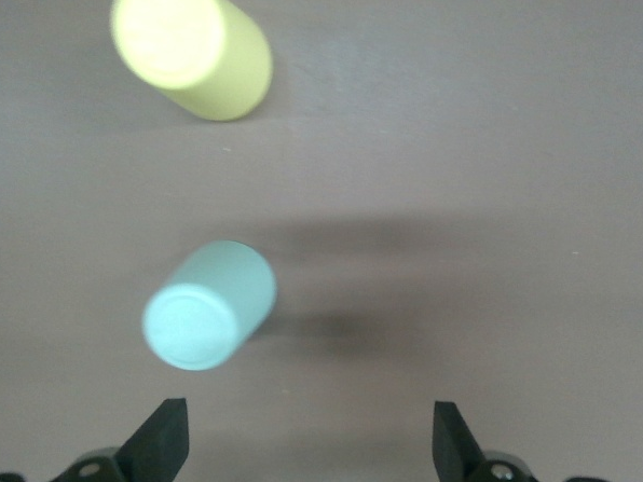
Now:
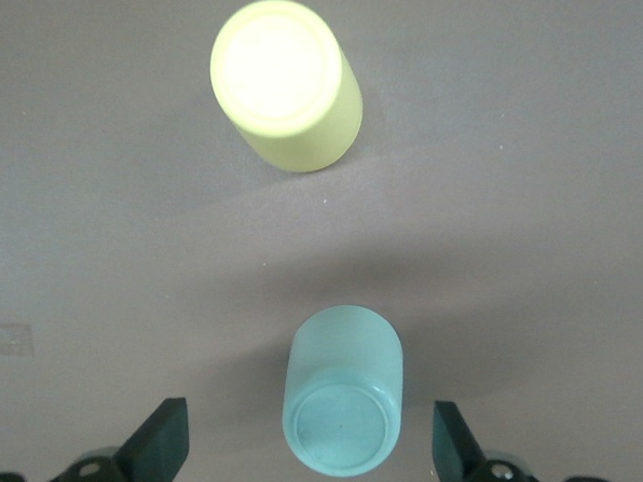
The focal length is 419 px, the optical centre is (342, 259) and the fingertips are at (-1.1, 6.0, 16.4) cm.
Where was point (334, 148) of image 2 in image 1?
[235, 105]
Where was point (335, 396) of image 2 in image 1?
[189, 307]
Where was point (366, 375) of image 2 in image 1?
[223, 298]
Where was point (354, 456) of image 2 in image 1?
[196, 355]
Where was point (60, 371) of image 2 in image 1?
out of view
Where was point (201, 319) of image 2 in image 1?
[109, 231]
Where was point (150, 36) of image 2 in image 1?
out of view
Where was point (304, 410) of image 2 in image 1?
[161, 311]
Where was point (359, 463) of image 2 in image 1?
[200, 361]
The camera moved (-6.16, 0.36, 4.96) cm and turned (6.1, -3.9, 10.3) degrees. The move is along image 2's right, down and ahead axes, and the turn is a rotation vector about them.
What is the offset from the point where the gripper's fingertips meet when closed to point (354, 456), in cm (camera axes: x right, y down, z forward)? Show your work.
Match in image 1: (196, 355)
Lens distortion: small
Corrected for the turn = (196, 355) rotated by (-6.1, 3.9, -10.3) degrees = (246, 423)
Shift in x = 246 − 354 = -108 px
Pixels from centre = 246 − 342 = -96 px
Depth = (focal length × move right − pixels from centre × move ahead) ÷ shift = (419 × (-6.16) − (-96) × 4.96) ÷ (-108) = (-2581.04 − (-476.16)) ÷ (-108) = -2104.88 ÷ (-108) = 19.5 cm
Right of the camera = (x − centre x) × depth ÷ focal length = (354 − 342) × 19.5 ÷ 419 = 0.6 cm
Down from the camera = (y − centre y) × depth ÷ focal length = (456 − 259) × 19.5 ÷ 419 = 9.2 cm
Offset = (right, down, depth) − fingertips = (0.6, 9.2, 19.5) − (-1.1, 6.0, 16.4) = (1.7, 3.2, 3.1) cm
If I closed now, would that point be between the fingertips? no
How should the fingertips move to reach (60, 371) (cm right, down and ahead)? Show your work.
Match in image 1: out of view, so can't triangulate
Depth by eye ≈ 28.4 cm
Right of the camera ≈ -19.3 cm
Down from the camera ≈ 7.7 cm
Offset = (right, down, depth) − fingertips = (-19.3, 7.7, 28.4) − (-1.1, 6.0, 16.4) = (-18.2, 1.7, 12.0) cm
If I closed now, would that point be between the fingertips? no
